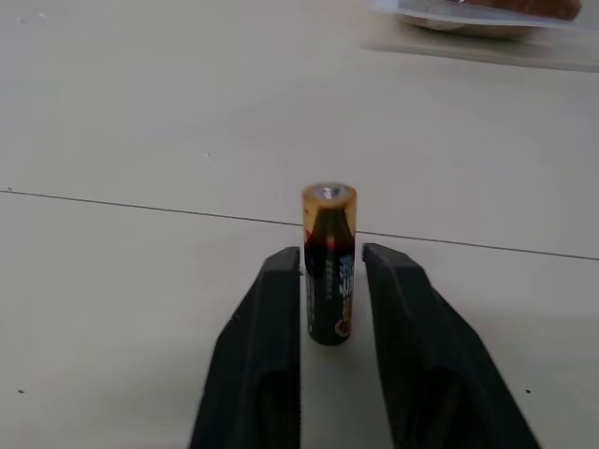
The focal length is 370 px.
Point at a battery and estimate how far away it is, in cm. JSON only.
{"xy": [328, 211], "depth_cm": 8.4}
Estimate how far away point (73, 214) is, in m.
0.15
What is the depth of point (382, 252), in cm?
9.0
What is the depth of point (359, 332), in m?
0.11
